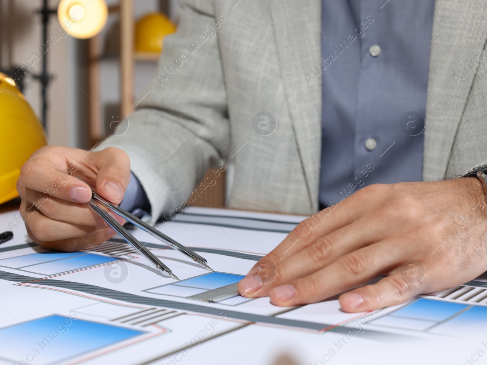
Prompt: Depth of the yellow hard hat at pixel (x=152, y=32) from the viewer?
A. 616 centimetres B. 299 centimetres C. 1270 centimetres
Response: B

